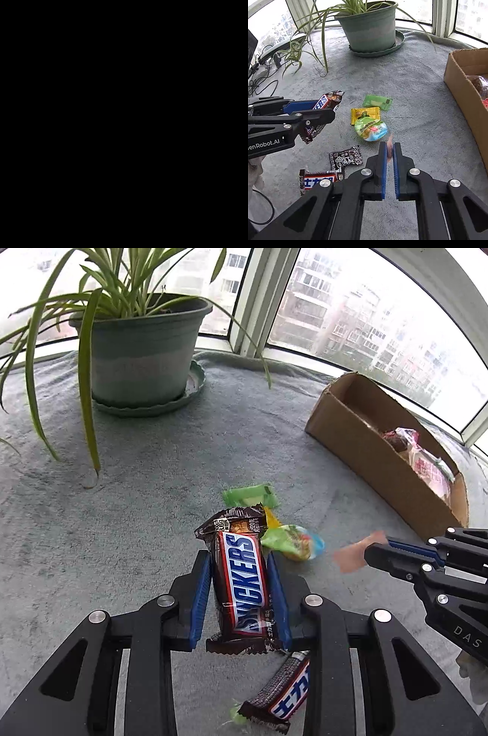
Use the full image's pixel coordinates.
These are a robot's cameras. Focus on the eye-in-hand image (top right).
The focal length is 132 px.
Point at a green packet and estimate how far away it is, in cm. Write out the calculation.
Pixel: (378, 102)
Edge pixels: (363, 100), (391, 104)
Span in pixels = √((391 − 363)² + (104 − 100)²) = 28 px
Real span ≈ 4.9 cm
Distance = focal length × real span ÷ span in pixels = 132 × 4.9 ÷ 28 = 23.1 cm
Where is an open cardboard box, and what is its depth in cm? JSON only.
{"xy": [480, 127], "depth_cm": 13.9}
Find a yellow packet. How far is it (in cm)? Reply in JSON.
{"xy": [364, 114], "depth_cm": 20.1}
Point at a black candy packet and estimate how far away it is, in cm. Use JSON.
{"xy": [345, 159], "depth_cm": 16.6}
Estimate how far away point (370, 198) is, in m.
0.07
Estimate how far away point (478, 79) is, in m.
0.18
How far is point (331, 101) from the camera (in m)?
0.16
